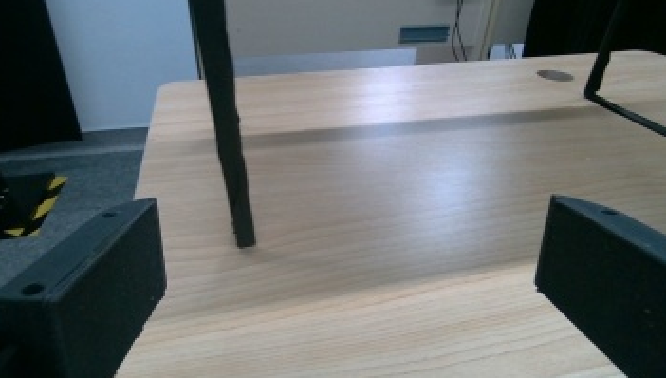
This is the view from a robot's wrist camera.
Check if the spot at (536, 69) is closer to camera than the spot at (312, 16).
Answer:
Yep
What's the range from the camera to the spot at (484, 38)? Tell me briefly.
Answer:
Roughly 1.83 metres.
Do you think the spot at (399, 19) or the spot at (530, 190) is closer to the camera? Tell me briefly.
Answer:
The closer one is the spot at (530, 190).
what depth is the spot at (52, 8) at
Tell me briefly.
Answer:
The spot at (52, 8) sits about 1.36 metres away.
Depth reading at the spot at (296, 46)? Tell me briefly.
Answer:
1.66 metres.
